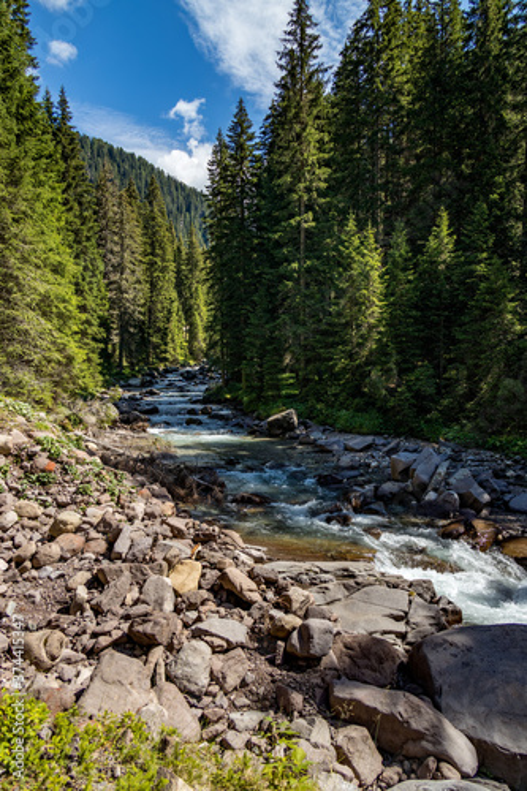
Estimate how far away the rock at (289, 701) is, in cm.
351.0
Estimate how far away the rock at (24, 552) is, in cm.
465.4
